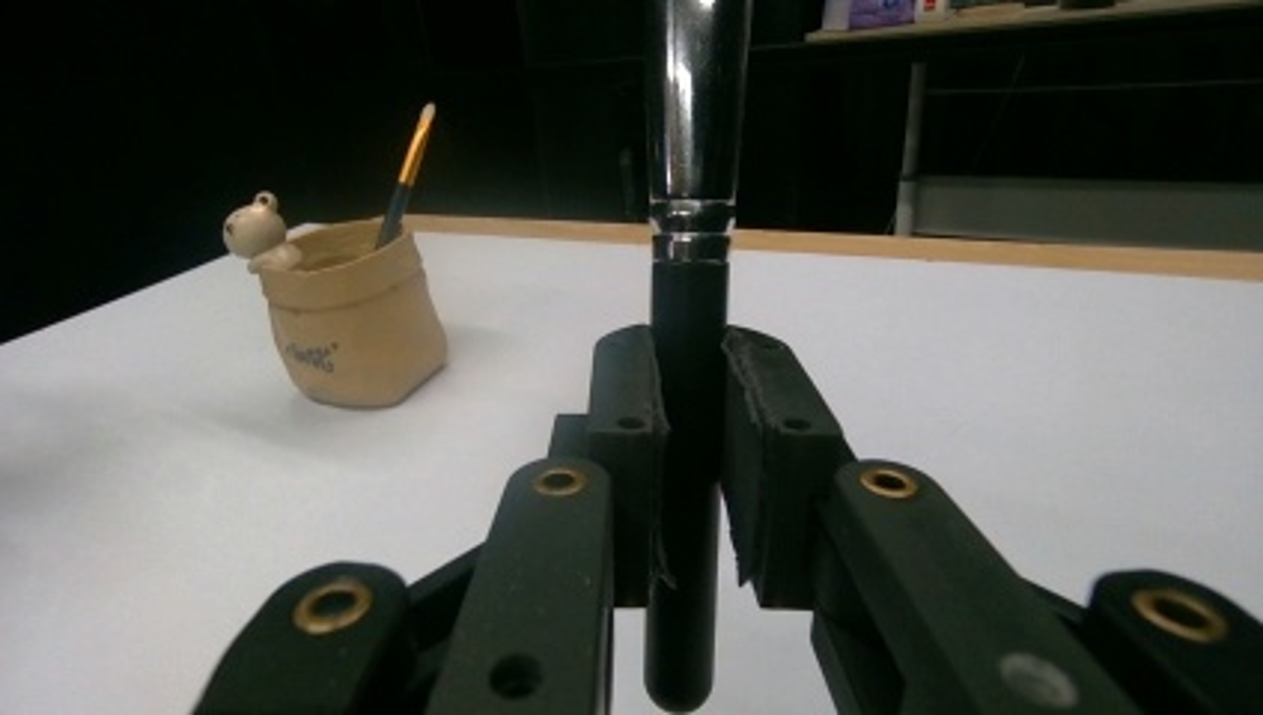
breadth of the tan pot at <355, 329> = 0.078 metres
